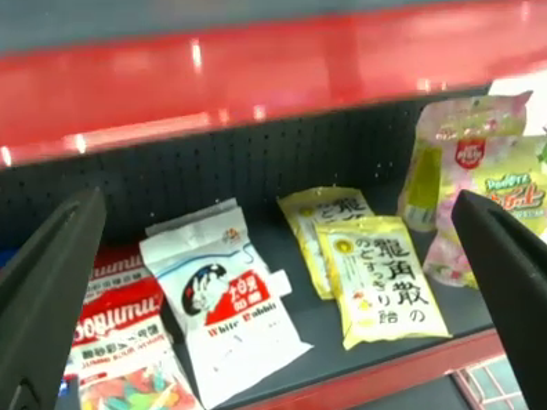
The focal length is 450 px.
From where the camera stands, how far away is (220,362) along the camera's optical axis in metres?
0.499

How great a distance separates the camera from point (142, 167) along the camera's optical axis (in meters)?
0.588

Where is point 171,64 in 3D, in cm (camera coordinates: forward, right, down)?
(18.8, -4.2, -5.8)

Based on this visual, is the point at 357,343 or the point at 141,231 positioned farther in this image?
the point at 141,231

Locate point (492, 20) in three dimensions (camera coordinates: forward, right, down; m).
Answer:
(0.228, 0.106, -0.090)

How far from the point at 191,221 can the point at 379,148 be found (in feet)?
1.037

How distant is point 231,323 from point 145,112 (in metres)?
0.376

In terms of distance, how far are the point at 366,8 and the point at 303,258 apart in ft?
1.481

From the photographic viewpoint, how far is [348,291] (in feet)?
1.870

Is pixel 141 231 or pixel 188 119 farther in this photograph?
pixel 141 231

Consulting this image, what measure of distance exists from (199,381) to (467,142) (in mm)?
408

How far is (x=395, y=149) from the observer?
2.403 feet

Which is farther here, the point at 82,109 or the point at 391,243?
the point at 391,243

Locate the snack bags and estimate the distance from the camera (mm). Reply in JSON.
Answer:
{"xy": [220, 312], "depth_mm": 524}

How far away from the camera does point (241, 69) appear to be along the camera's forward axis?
0.197 metres

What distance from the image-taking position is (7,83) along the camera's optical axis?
0.562 feet

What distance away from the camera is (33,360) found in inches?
3.18

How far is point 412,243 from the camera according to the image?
0.641m
